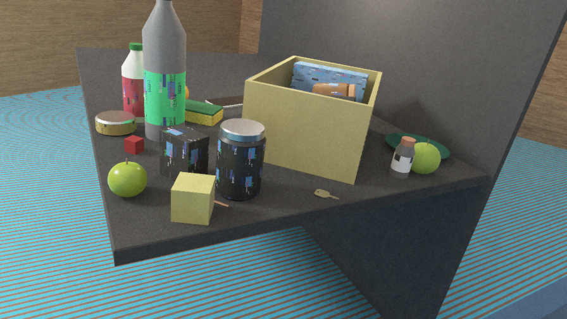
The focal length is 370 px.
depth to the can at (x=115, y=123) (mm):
806
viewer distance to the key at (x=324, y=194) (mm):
708
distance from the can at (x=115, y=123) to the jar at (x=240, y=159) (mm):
365
